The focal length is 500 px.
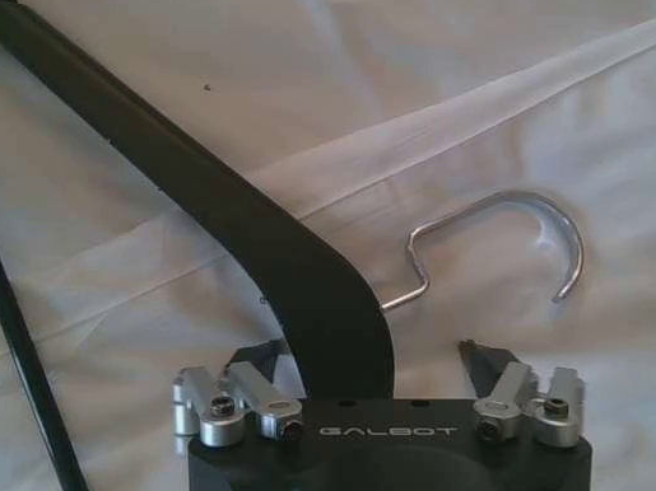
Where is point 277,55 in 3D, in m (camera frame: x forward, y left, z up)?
(0.225, 0.023, 0.086)

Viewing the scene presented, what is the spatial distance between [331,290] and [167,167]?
8.3cm

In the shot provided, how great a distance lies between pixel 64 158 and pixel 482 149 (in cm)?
17.9

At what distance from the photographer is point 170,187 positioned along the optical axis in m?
0.20

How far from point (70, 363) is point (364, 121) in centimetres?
15.8

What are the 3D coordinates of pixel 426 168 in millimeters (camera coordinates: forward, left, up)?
(220, -44, 34)

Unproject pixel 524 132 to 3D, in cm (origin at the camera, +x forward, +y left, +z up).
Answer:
(22.3, -8.9, 5.1)

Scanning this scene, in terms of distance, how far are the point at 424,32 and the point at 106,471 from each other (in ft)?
0.77

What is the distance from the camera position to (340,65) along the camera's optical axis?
0.752ft

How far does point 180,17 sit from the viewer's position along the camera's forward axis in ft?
0.72

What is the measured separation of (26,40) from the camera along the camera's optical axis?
0.20 meters

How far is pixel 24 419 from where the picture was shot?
0.641ft

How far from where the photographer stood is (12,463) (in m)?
0.19

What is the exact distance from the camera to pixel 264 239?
203mm

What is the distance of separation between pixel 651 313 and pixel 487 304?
7.0cm

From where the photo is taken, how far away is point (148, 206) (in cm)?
21.0

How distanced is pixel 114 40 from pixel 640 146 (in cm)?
23.6

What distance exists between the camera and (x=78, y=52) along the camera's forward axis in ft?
0.69
